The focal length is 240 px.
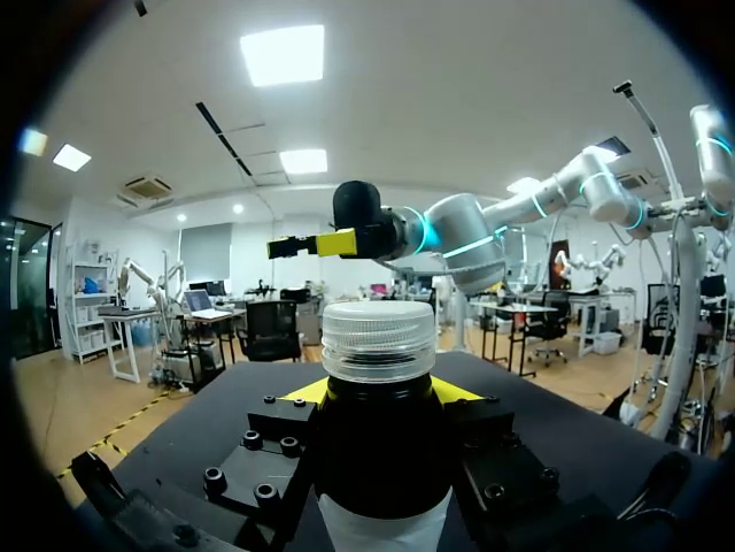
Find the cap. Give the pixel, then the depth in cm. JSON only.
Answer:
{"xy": [379, 338], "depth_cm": 8.2}

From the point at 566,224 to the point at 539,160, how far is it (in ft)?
11.317

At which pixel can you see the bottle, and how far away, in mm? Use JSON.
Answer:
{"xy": [381, 450], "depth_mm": 76}

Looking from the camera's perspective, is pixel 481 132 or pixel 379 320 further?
pixel 481 132

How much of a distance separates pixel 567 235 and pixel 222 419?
674.8 cm

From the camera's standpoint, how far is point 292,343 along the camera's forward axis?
194.7cm

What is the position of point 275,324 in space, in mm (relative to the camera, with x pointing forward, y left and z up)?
(1915, 842, -346)

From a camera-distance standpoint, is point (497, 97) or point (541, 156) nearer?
point (497, 97)

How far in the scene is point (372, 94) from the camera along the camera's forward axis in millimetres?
1552

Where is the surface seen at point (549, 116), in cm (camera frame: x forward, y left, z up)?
(144.3, -165.7, 158.7)

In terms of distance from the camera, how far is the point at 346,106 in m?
1.690

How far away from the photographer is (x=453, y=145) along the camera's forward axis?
2335 mm

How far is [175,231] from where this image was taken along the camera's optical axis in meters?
3.893

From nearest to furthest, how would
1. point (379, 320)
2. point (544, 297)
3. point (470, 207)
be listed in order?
point (379, 320) → point (470, 207) → point (544, 297)

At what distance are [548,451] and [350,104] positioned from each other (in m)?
2.332

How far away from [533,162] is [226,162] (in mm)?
3899

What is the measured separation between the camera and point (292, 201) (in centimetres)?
372.9

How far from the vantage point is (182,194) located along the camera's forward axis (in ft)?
9.255

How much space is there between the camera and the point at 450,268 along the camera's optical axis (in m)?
0.435
